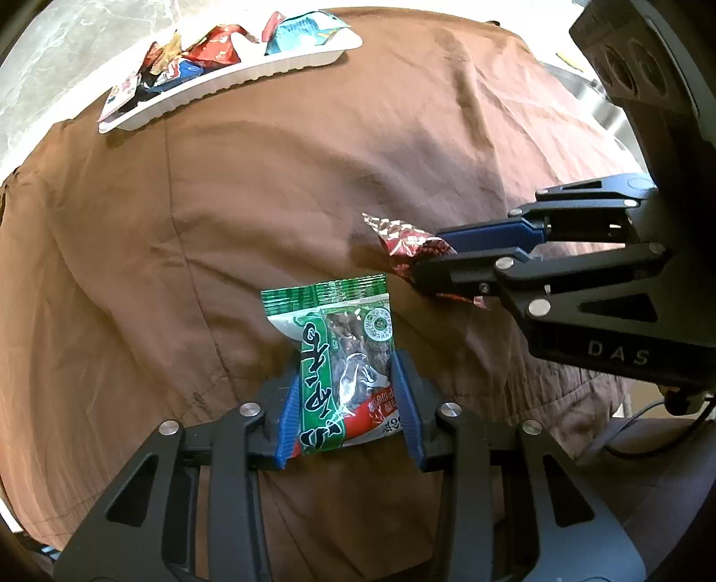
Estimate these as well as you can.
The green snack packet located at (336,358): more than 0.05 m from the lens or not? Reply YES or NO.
YES
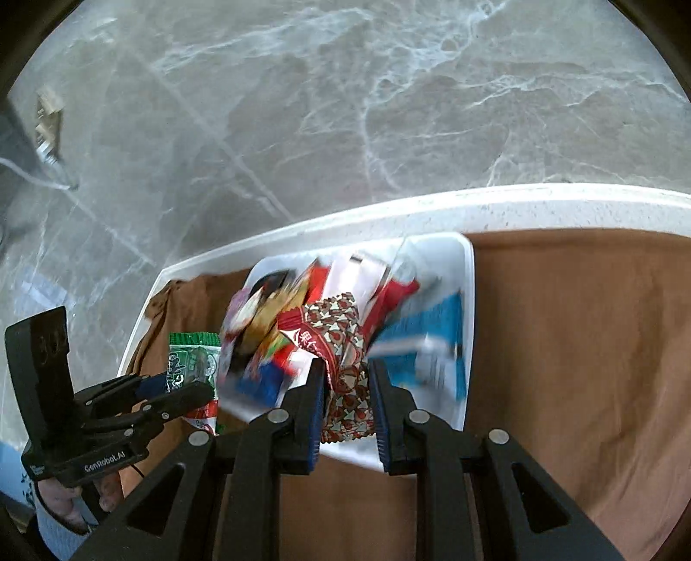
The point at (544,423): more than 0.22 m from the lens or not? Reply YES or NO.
NO
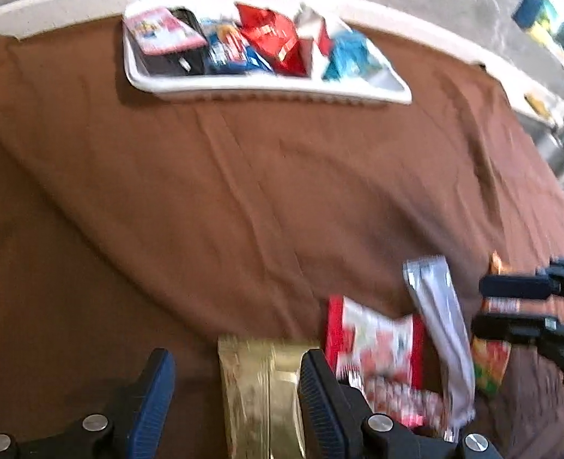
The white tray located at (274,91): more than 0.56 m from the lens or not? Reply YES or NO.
NO
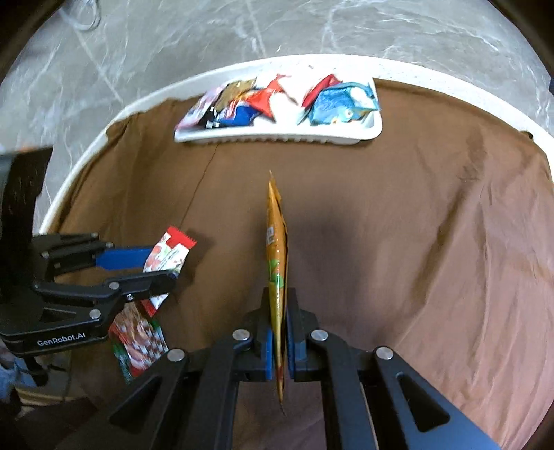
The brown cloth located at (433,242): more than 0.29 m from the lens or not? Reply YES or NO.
NO
